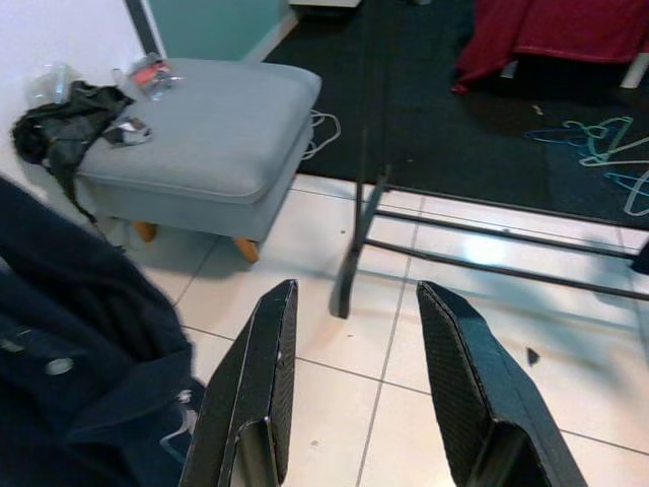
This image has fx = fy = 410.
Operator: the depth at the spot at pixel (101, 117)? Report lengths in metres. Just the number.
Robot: 0.965
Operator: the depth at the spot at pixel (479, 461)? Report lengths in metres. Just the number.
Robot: 0.071
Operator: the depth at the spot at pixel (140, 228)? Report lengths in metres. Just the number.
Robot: 1.205
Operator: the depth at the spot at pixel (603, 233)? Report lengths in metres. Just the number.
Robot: 1.193
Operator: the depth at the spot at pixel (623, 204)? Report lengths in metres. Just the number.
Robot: 1.259
